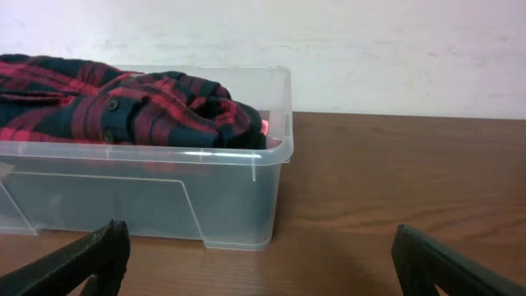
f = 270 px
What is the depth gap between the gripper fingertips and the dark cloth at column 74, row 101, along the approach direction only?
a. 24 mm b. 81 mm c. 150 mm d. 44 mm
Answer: c. 150 mm
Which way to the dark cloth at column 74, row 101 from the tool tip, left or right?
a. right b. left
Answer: b. left
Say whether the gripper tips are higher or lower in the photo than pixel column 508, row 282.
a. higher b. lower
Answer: a. higher
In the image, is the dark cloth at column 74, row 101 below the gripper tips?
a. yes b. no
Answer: b. no
